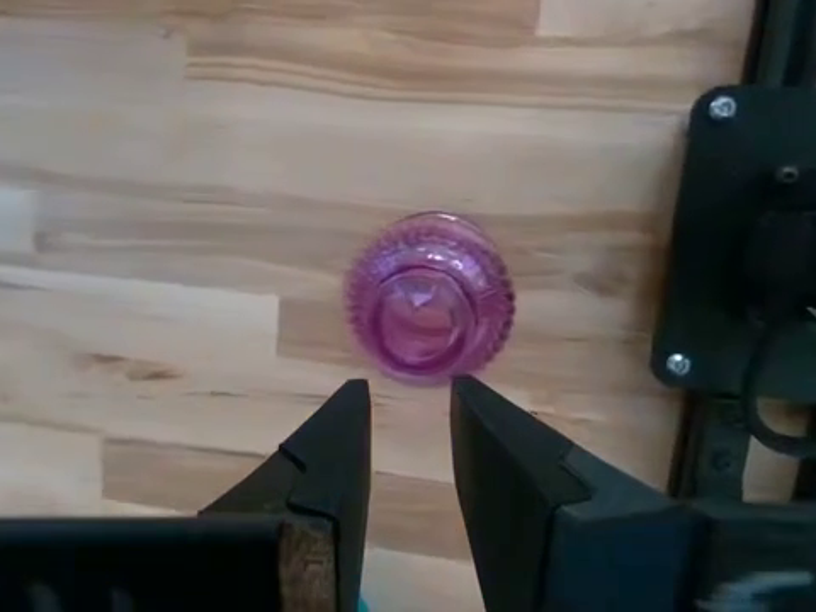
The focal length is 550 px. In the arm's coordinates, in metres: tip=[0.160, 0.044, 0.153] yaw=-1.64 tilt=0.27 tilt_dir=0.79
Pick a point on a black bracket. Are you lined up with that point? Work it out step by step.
Black bracket: at (772, 255)
Where the gripper would land: (450, 283)
Offset right in the image ≈ 0.118 m
Offset up in the image ≈ 0.021 m
Image right, in the arm's axes = (cos(yaw), sin(yaw)) = (cos(-1.64), sin(-1.64)) = (-0.069, -0.998)
Image up, in the arm's axes = (-sin(yaw), cos(yaw)) = (0.998, -0.069)
Move = offset right × image right + offset up × image up = 0.118 × (-0.069, -0.998) + 0.021 × (0.998, -0.069) = (0.013, -0.119) m
New position = tip + move = (0.160, 0.044) + (0.013, -0.119) = (0.173, -0.075) m
Distance to move = √(0.013² + (-0.119)²) = 0.120 m
Lined up (within 0.02 m)? 0.120 ≥ 0.02, so no
